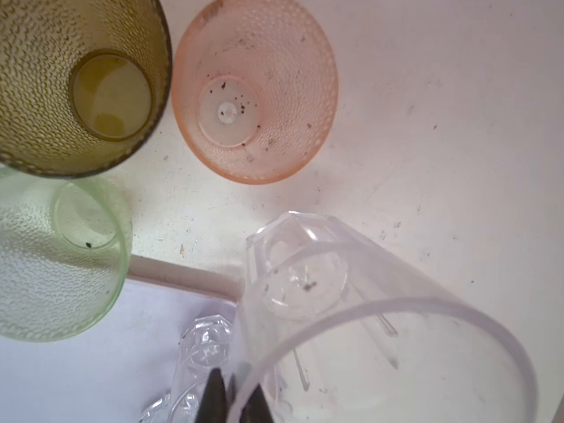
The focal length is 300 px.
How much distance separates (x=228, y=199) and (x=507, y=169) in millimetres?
241

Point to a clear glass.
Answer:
[373, 341]

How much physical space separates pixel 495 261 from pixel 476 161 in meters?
0.093

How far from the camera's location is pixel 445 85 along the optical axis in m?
0.252

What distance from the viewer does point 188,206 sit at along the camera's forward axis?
200 millimetres

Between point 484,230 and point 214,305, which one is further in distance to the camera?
point 484,230

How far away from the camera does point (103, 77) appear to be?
0.166 metres

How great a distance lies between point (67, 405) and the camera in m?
0.199

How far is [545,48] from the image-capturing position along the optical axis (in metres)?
0.277

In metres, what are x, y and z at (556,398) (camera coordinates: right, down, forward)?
(0.309, 0.202, 0.400)

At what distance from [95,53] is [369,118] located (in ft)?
0.616

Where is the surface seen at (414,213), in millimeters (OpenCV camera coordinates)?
(104, 2, 263)

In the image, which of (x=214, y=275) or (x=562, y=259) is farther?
(x=562, y=259)

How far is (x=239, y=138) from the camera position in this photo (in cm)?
20.3

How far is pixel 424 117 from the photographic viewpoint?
0.250m

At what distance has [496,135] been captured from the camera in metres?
0.278

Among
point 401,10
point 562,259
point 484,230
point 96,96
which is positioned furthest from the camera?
point 562,259

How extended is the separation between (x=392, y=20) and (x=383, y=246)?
15.5 cm
